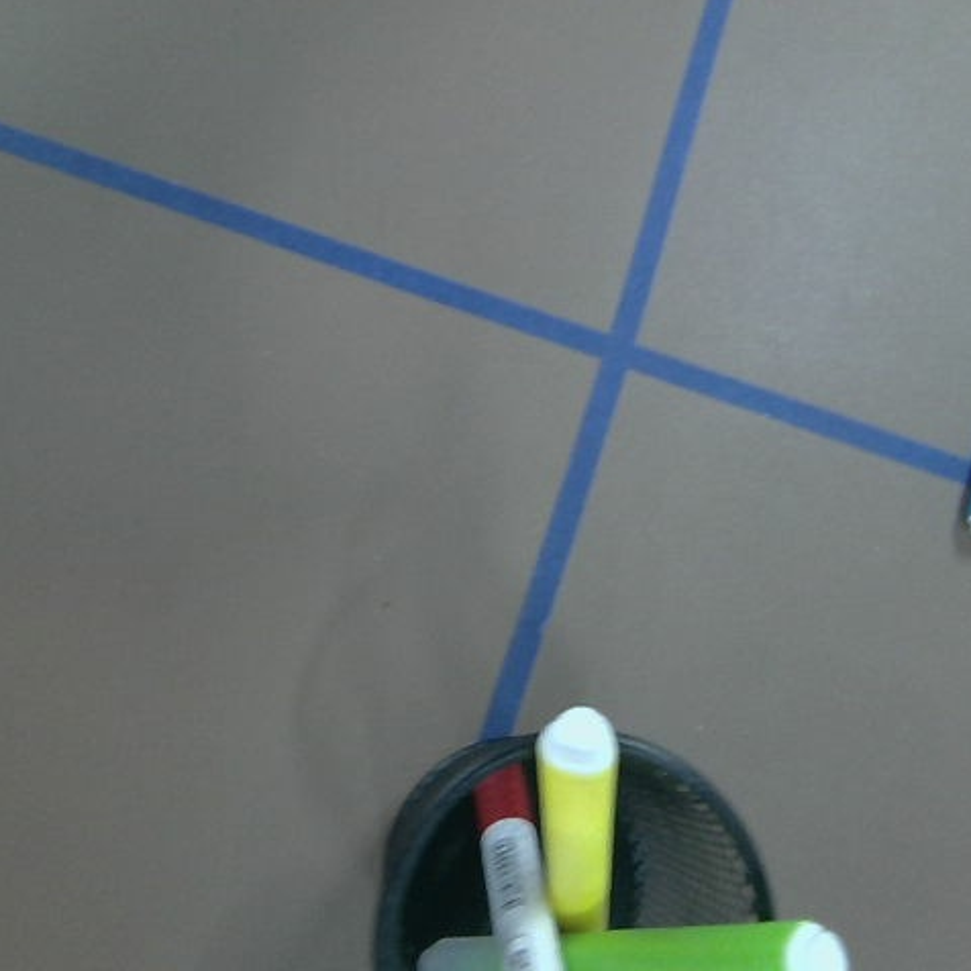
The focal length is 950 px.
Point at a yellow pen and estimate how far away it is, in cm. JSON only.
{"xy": [578, 755], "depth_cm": 19.6}
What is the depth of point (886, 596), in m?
0.333
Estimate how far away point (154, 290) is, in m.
0.331
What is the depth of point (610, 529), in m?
0.328
